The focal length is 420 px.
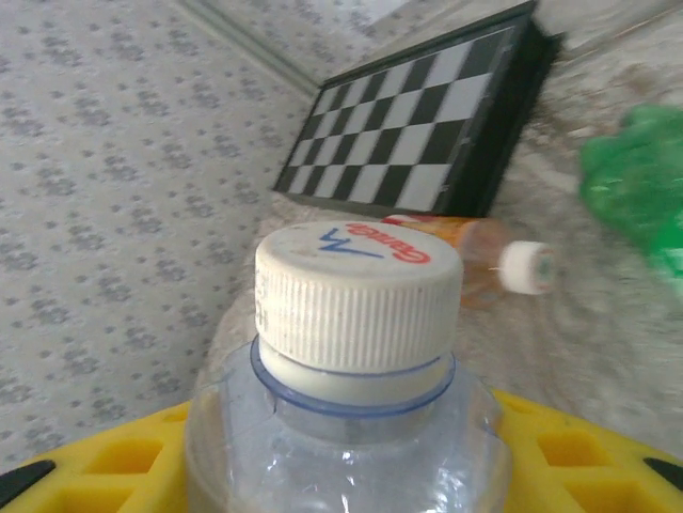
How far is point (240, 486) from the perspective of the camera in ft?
0.211

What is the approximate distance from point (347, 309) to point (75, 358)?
68.5cm

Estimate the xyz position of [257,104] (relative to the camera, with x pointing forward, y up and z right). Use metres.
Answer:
(0.744, 0.273, -0.153)

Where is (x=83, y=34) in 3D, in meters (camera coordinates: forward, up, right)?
(0.595, 0.321, -0.374)

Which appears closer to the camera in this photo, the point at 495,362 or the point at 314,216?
the point at 495,362

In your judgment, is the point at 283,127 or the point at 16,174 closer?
the point at 16,174

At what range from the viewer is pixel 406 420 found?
7.1 centimetres

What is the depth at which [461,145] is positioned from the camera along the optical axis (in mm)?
312

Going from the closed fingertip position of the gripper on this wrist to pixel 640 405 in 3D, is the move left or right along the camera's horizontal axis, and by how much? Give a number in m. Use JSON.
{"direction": "right", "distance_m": 0.142}

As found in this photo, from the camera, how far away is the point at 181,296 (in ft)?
2.249

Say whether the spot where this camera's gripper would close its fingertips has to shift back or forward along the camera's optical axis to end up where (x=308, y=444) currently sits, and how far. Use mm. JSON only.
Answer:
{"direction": "back", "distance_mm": 24}

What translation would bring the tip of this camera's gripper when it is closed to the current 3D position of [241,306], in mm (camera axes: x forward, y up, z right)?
(537, -39, -154)

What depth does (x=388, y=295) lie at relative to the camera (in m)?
0.063

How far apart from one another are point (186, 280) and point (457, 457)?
67.8 cm

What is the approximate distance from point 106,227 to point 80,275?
0.259 ft

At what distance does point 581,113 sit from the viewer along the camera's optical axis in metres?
0.288

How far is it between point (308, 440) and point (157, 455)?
0.95 inches

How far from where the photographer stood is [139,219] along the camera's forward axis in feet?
2.123

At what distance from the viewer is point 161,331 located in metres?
0.670

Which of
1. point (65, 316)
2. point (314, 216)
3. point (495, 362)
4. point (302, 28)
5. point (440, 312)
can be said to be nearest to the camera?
point (440, 312)

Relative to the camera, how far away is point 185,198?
68.4cm

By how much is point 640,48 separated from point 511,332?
20.5 cm

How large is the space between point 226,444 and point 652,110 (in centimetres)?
23.2

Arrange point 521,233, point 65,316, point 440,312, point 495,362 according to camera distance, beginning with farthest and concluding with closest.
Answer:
point 65,316 → point 521,233 → point 495,362 → point 440,312

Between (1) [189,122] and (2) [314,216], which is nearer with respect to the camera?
(2) [314,216]

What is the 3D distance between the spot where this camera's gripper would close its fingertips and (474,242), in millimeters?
182

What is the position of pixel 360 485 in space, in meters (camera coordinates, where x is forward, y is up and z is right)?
(0.064, -0.036, 0.003)
